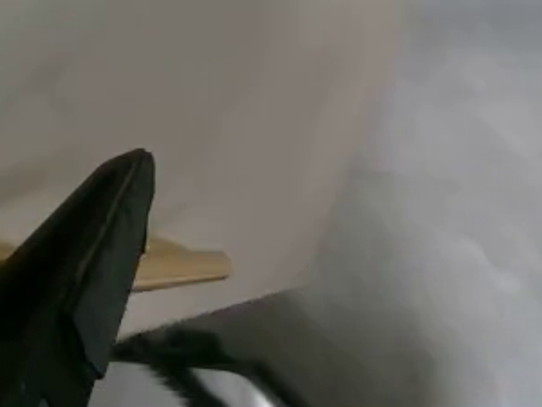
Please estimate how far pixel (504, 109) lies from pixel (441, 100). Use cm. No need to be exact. Close to 8 centimeters.
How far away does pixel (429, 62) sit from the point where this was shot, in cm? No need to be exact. Roughly 78 centimeters.
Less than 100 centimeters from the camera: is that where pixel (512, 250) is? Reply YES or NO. YES
